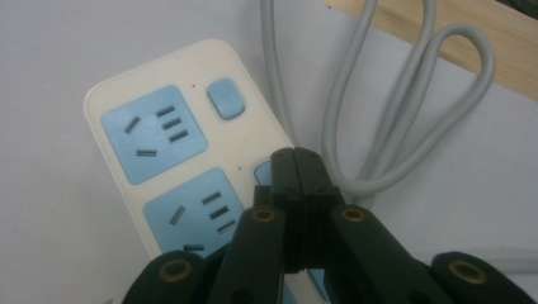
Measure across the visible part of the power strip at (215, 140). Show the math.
Physical span ≈ 6.9 cm
Edges: (118, 185), (273, 115)
Apparent span = √((273 - 118)² + (185 - 115)²) = 170 px
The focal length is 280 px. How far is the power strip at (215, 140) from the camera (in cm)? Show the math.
Distance = focal length × physical span / apparent span = 280 × 6.9 / 170 = 11.4 cm
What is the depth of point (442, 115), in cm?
17.0
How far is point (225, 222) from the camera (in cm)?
10.8
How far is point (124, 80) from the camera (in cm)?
12.1
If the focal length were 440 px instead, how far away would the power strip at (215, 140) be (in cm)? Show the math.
Distance = focal length × physical span / apparent span = 440 × 6.9 / 170 = 17.9 cm
